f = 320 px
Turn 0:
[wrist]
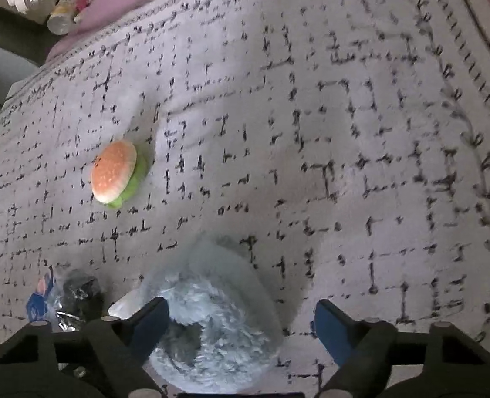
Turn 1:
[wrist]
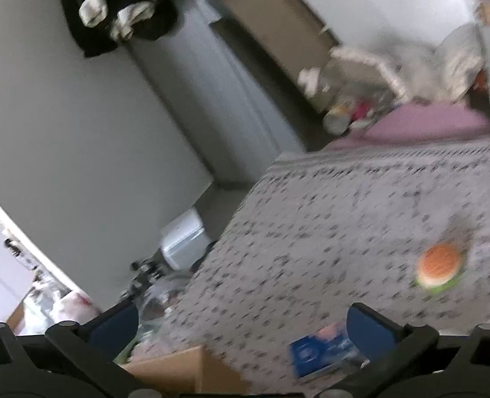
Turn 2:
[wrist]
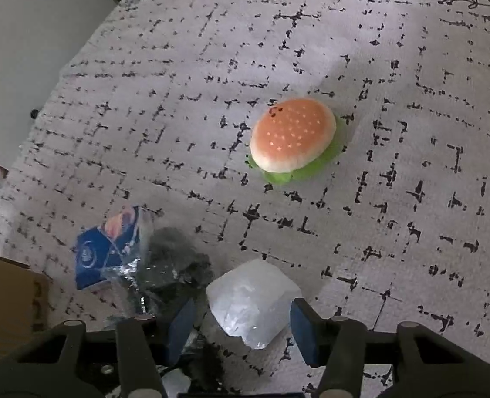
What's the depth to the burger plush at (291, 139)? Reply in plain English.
It's 19.3 centimetres away.

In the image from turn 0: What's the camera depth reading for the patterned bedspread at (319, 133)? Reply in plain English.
Depth: 22.1 centimetres.

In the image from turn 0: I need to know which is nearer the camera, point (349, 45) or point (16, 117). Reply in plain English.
Point (349, 45) sits closer.

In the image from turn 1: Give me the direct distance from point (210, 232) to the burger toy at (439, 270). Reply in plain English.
Around 129.2 centimetres, point to point.

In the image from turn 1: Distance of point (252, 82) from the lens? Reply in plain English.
Its depth is about 123.0 centimetres.

